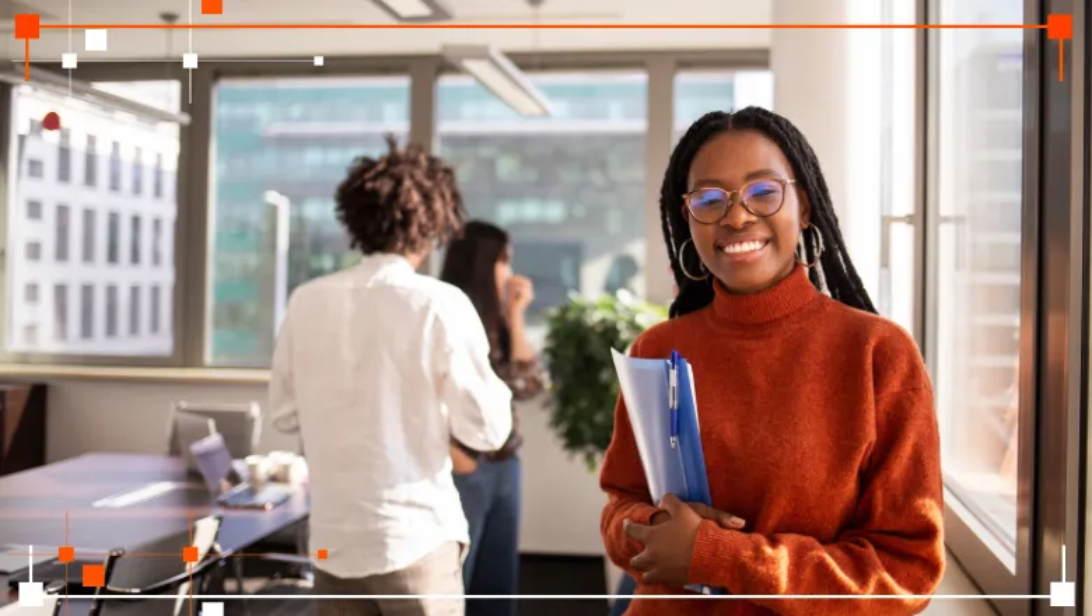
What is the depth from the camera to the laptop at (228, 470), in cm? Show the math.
Edges: (190, 443), (275, 507)
True span parallel to the image plane: about 27.3 cm
Span in the image = sqrt((275 - 190)^2 + (507 - 443)^2) = 106 px
Focal length: about 970 px
Depth = focal length * true span / span in the image = 970 * 27.3 / 106 = 249.8 cm
